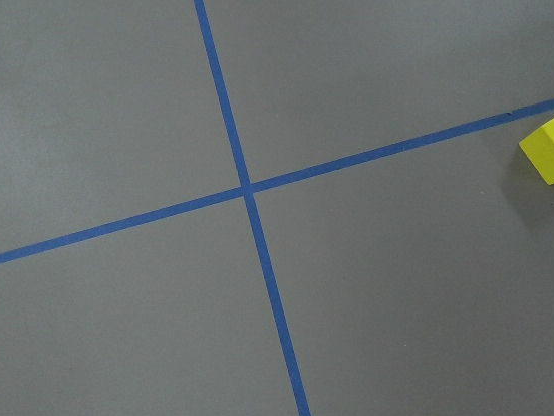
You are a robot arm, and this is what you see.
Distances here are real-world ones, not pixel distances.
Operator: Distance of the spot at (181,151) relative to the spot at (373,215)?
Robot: around 8.0 inches
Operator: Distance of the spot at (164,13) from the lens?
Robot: around 19.7 inches
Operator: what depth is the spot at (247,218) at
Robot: around 18.0 inches
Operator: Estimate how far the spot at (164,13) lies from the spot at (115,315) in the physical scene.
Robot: around 12.5 inches
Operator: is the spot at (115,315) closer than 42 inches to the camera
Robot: yes
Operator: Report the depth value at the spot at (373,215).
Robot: around 17.6 inches
